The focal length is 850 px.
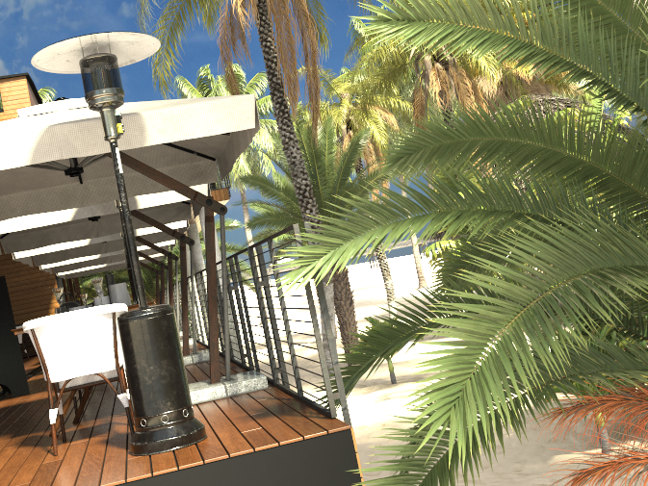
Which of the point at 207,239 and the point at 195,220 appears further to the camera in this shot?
the point at 195,220

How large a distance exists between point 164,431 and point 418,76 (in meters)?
19.0

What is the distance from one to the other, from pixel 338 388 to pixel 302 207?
15.5m

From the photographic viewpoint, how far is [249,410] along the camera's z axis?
514 cm

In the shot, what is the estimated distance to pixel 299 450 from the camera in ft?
13.2

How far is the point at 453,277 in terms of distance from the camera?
247 inches

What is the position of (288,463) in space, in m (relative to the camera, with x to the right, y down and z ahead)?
(-0.17, 1.01, 4.00)

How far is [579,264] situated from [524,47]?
1158mm

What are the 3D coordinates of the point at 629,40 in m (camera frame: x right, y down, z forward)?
(1.61, -1.07, 4.54)

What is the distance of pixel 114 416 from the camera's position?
6.13 metres

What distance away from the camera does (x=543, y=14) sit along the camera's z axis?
12.8 feet

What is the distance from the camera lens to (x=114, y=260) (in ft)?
56.1

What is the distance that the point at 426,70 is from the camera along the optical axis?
872 inches

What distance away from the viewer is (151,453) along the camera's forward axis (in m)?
4.30

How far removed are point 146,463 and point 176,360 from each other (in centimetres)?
56

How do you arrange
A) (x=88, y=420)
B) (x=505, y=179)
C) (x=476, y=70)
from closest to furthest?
(x=505, y=179) < (x=88, y=420) < (x=476, y=70)

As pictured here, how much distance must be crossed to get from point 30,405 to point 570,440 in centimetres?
633

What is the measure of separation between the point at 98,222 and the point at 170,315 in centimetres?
642

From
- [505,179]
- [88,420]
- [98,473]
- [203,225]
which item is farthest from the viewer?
[203,225]

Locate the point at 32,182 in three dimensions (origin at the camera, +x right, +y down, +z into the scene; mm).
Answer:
(-2436, -505, 7001)

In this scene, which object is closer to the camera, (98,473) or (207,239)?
(98,473)

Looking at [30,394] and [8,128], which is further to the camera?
[30,394]

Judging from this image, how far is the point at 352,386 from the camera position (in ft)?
15.6
